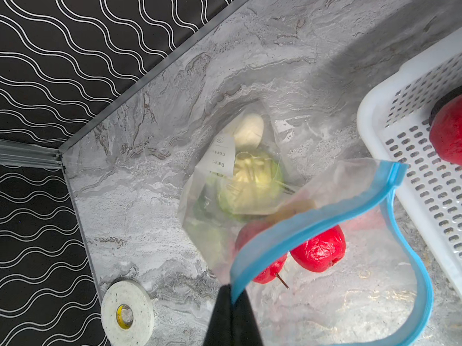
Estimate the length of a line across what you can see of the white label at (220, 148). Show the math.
Physical size ≈ 6.1 cm
Edges: (214, 172), (224, 133)
Size in pixels = √((224 − 214)² + (172 − 133)²) = 40 px
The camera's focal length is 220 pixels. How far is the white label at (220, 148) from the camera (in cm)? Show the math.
Distance from the camera = focal length × physical size / size in pixels = 220 × 6.1 / 40 = 33.5 cm
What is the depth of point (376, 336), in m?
0.296
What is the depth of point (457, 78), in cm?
25.5
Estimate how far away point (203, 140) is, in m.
0.404
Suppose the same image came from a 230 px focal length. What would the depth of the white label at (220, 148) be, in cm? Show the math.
Distance from the camera = focal length × physical size / size in pixels = 230 × 6.1 / 40 = 35.1 cm
